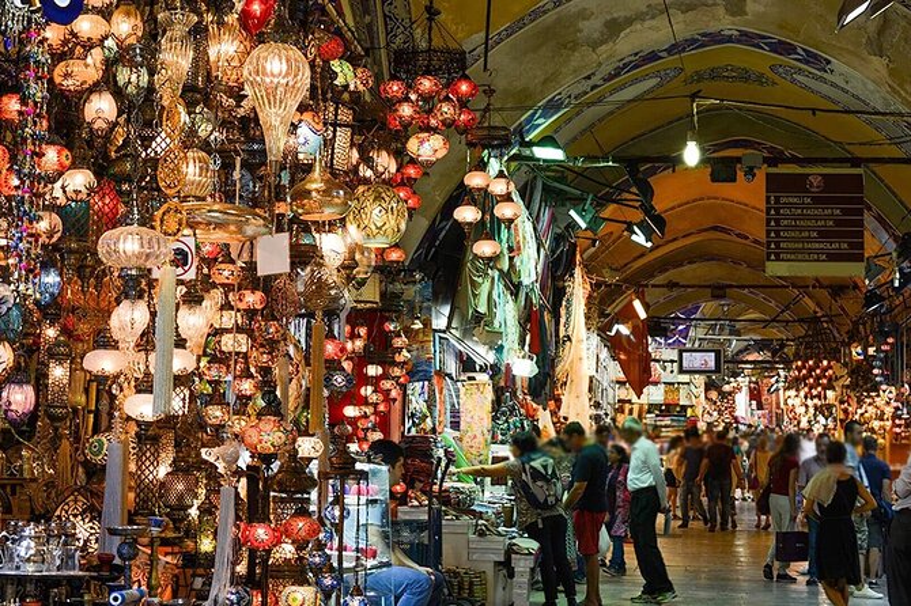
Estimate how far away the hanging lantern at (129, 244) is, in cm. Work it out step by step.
Opposite edges: (96, 247), (171, 247)
Physical span ≈ 26.5 cm
Apparent span = 171 - 96 = 75 px
Focal length ≈ 1500 px
Distance = focal length * physical span / apparent span = 1500 * 26.5 / 75 = 530.0 cm
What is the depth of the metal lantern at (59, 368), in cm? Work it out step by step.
Opposite edges: (59, 337), (58, 408)
Physical span ≈ 33.6 cm
Apparent span = sqrt((59 - 58)^2 + (408 - 337)^2) = 71 px
Distance = focal length * physical span / apparent span = 1500 * 33.6 / 71 = 709.9 cm
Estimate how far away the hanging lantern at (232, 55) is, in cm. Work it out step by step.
Opposite edges: (232, 13), (226, 86)
Physical span ≈ 29.4 cm
Apparent span = sqrt((232 - 226)^2 + (86 - 13)^2) = 73 px
Distance = focal length * physical span / apparent span = 1500 * 29.4 / 73 = 604.1 cm
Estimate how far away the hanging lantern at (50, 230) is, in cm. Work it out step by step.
Opposite edges: (48, 210), (48, 244)
Physical span ≈ 14.5 cm
Apparent span = 244 - 210 = 34 px
Distance = focal length * physical span / apparent span = 1500 * 14.5 / 34 = 639.7 cm
